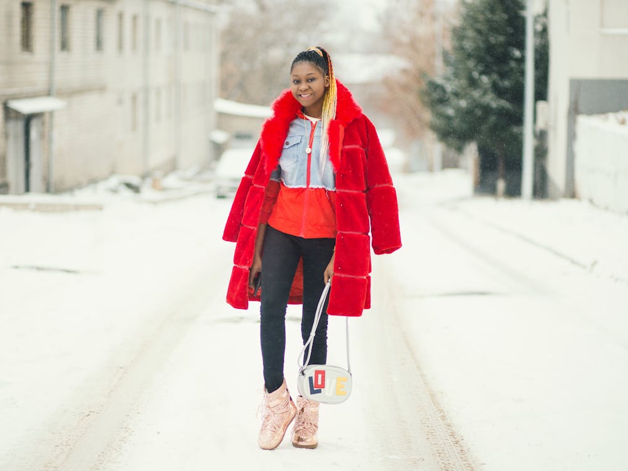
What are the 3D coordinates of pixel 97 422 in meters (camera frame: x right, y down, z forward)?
(-1.15, 1.00, 5.34)

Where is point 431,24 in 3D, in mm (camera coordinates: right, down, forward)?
(5303, -9516, 45411)

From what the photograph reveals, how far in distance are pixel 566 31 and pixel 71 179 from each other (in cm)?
1375

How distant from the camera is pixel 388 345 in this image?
751 cm

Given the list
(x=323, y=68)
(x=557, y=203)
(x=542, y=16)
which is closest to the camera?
(x=323, y=68)

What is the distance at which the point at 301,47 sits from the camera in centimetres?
7512

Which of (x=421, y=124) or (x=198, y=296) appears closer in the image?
(x=198, y=296)

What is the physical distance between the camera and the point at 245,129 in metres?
56.4

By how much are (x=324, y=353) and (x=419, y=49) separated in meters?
42.8

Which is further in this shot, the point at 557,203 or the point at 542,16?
the point at 542,16

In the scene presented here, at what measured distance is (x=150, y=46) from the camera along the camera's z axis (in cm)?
3937

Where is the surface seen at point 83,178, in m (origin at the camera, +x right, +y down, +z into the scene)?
(-6.69, -1.67, 29.25)

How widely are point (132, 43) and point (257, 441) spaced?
32.8m

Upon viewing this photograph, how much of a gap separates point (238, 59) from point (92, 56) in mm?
43963

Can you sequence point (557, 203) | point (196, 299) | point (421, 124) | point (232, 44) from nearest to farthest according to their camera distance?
point (196, 299), point (557, 203), point (421, 124), point (232, 44)

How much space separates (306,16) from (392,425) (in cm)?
6960

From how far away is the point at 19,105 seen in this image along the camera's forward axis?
22.6 meters

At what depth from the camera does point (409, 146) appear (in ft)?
230

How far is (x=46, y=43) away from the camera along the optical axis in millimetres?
25004

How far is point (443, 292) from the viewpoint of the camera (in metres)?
10.2

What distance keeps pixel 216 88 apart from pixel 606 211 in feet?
136

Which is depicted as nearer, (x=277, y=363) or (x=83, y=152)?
(x=277, y=363)

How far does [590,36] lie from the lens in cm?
2276
